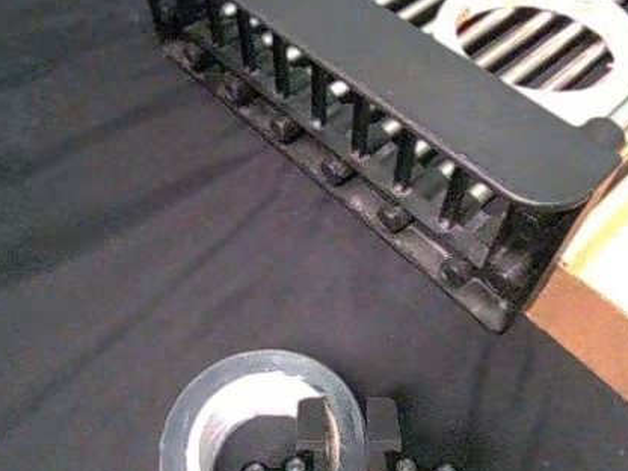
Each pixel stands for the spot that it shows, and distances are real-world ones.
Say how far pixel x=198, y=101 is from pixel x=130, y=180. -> ~53 mm
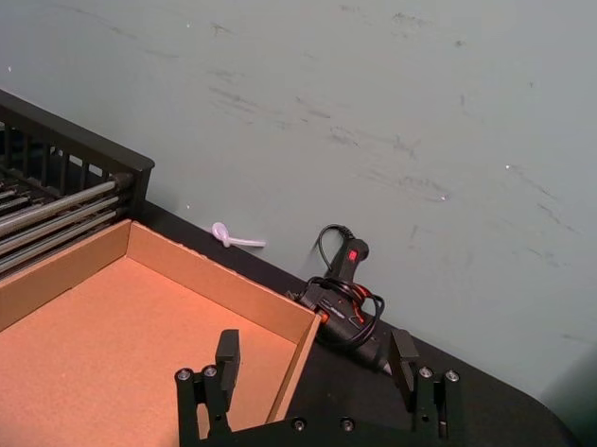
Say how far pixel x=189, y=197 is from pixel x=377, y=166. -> ~230 mm
